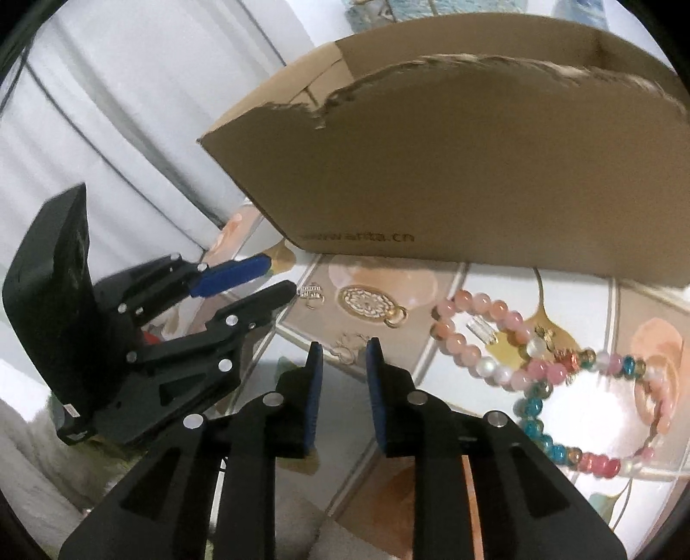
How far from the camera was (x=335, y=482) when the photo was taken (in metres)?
0.112

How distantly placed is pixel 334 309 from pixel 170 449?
0.130 m

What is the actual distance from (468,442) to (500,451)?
0.040 ft

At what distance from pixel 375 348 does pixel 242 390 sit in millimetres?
113

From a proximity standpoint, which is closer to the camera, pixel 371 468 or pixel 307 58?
pixel 371 468

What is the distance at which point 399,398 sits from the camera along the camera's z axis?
0.080 m

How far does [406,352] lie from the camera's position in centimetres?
13.6

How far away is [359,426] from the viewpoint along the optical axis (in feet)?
0.409

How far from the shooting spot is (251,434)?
0.202ft

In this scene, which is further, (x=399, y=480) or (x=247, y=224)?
(x=247, y=224)

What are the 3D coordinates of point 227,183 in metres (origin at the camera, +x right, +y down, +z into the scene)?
(-0.593, -0.524, 1.197)

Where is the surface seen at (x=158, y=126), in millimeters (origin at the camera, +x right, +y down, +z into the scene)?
(-837, -722, 818)

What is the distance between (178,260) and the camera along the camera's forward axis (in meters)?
0.166

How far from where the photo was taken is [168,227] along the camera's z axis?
1037 mm

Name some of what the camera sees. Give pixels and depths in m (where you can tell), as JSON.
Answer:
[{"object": "round gold pendant", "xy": [372, 302], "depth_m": 0.161}, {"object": "small gold butterfly-shaped earring", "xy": [348, 344], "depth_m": 0.153}, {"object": "cardboard box", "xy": [474, 172]}]

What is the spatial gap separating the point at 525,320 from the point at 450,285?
49mm

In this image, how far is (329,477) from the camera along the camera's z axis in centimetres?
11.5

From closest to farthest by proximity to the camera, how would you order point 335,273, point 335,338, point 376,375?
1. point 376,375
2. point 335,338
3. point 335,273
